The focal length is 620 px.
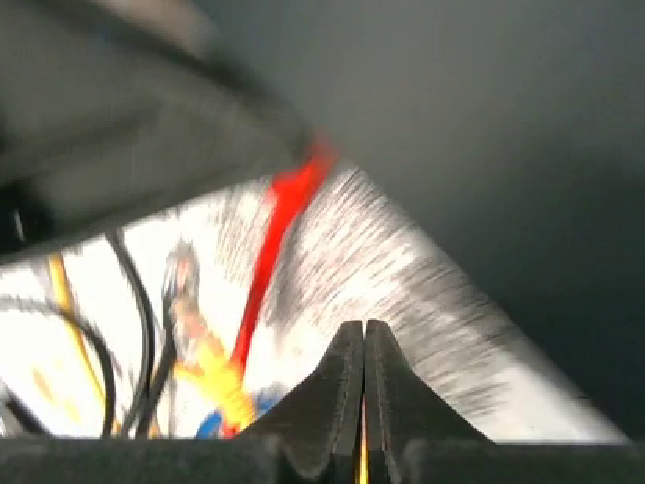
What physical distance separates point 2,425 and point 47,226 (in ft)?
1.64

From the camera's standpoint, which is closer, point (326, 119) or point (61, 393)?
point (326, 119)

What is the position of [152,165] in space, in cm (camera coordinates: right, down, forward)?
(-3.9, -1.8, 14.5)

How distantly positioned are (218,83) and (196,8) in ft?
0.07

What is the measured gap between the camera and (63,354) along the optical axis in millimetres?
384

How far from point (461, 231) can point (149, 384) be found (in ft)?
0.69

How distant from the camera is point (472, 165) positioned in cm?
13.1

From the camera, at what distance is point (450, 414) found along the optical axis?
88 mm

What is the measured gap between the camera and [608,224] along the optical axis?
11.7cm

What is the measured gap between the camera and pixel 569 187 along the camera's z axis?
0.12 m

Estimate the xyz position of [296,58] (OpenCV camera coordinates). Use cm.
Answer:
(-0.6, -4.1, 13.9)

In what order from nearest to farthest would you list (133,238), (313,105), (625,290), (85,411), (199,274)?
(625,290), (313,105), (199,274), (133,238), (85,411)

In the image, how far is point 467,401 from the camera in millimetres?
163

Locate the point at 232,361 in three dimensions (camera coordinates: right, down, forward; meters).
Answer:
(-0.034, 0.046, 0.240)

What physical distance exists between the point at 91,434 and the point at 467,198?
351 mm

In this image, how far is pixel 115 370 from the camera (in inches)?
13.14

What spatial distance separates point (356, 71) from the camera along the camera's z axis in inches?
5.24

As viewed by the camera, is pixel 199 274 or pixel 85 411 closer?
pixel 199 274

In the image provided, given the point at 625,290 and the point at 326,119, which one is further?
the point at 326,119

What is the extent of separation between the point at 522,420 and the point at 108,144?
12.0 centimetres

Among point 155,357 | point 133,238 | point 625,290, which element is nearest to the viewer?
point 625,290

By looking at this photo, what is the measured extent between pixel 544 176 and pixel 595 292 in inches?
1.07

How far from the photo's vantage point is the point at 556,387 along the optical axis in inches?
5.55
